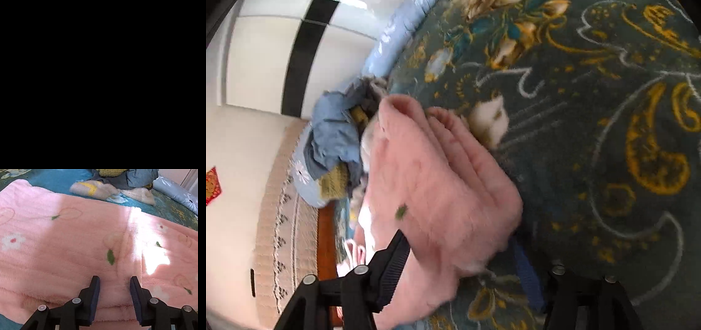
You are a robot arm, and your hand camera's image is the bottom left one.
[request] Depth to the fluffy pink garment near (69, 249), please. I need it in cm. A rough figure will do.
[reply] The fluffy pink garment near (69, 249) sits about 14 cm away.
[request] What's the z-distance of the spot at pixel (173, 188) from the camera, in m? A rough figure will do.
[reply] Roughly 0.54 m.
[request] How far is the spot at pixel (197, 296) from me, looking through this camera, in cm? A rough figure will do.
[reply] That's 12 cm.
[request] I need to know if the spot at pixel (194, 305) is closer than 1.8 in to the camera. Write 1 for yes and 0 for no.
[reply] 0
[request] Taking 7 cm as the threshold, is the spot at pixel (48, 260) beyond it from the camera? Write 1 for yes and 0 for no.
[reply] 1
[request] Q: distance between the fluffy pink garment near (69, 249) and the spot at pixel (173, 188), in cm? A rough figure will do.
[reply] I'd say 75 cm.
